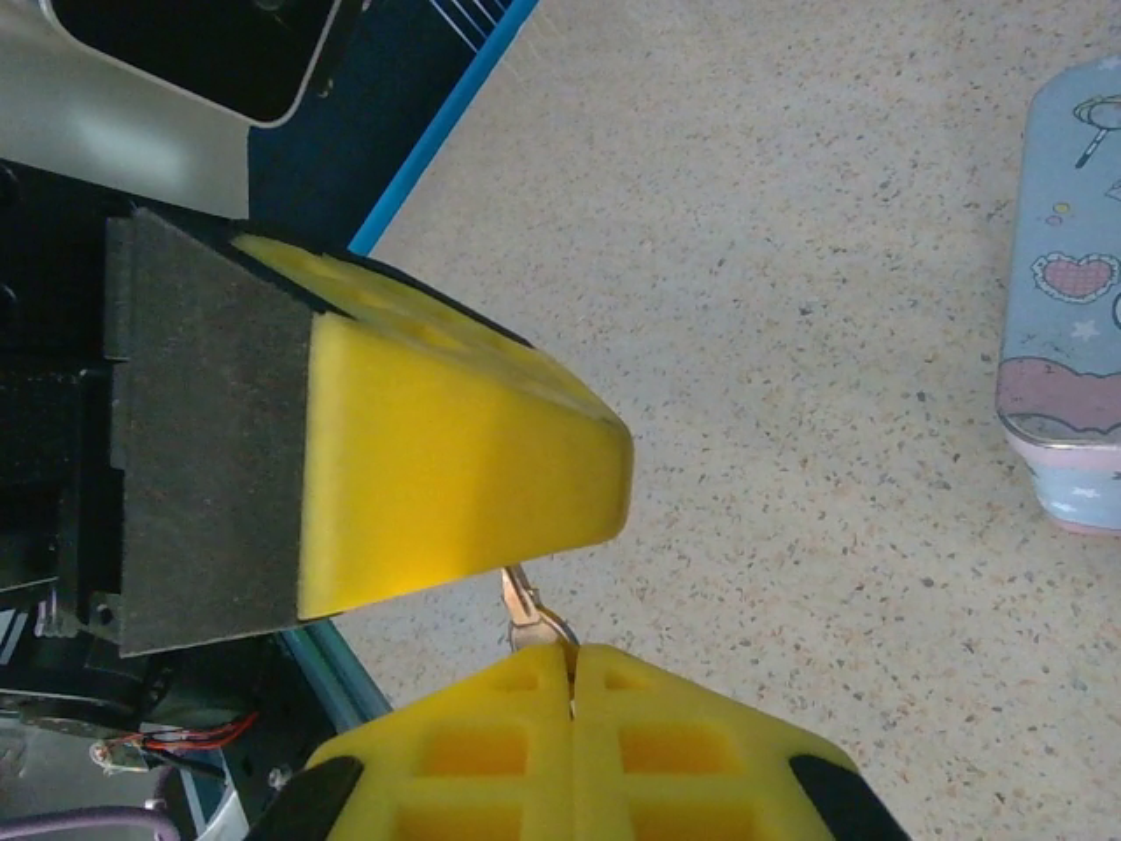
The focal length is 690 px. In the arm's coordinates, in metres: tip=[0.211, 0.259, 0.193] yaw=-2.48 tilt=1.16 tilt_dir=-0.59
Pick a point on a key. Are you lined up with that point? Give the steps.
Key: at (529, 617)
Going straight down, the gripper lands at: (910, 802)
Error right in the picture ≈ -0.002 m
Error up in the picture ≈ 0.008 m
Picture right, in the arm's axes = (cos(yaw), sin(yaw)) = (cos(-2.48), sin(-2.48)) = (-0.789, -0.614)
Picture up, in the arm's axes = (-sin(yaw), cos(yaw)) = (0.614, -0.789)
Move = error right × picture right + error up × picture up = -0.002 × (-0.789, -0.614) + 0.008 × (0.614, -0.789) = (0.006, -0.005) m
Target = tip + move = (0.211, 0.259) + (0.006, -0.005) = (0.217, 0.254) m
Length of the move = √(0.006² + (-0.005)²) = 0.008 m
Lined up (within 0.02 m)? 0.008 < 0.02, so yes
